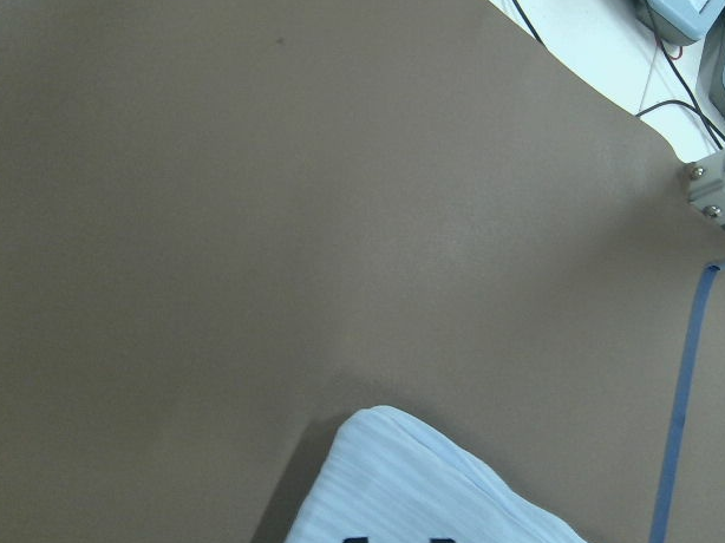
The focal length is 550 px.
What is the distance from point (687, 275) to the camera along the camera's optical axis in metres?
0.330

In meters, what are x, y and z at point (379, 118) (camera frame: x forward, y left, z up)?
(0.264, -0.008, 0.073)

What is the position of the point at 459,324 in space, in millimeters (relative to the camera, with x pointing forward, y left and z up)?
(251, -45, -24)

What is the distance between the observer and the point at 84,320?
0.187 meters

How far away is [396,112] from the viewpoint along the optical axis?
0.270 meters

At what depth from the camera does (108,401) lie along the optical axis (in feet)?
0.600

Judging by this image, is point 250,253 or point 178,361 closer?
point 178,361

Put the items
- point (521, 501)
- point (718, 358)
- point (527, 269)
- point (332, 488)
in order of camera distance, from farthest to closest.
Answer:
point (718, 358), point (527, 269), point (521, 501), point (332, 488)

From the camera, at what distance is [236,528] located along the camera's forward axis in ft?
0.619

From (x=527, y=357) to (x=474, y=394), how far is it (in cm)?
3.7

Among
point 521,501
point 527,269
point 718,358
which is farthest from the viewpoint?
point 718,358

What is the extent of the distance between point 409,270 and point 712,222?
8.88 inches

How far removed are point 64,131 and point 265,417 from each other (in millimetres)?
128

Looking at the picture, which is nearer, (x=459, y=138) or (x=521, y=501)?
(x=521, y=501)

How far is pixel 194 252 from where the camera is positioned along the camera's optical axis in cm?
20.9

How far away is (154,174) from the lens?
211 mm

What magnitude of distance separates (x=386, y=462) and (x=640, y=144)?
265 millimetres

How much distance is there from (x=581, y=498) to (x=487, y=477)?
0.246ft

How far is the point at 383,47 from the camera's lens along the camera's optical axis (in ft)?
0.910

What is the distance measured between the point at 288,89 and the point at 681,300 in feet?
0.828

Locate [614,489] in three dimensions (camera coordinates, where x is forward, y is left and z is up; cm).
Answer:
(26.3, -12.1, -10.5)

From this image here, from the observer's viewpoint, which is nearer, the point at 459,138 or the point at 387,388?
the point at 387,388

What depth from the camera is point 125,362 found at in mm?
189
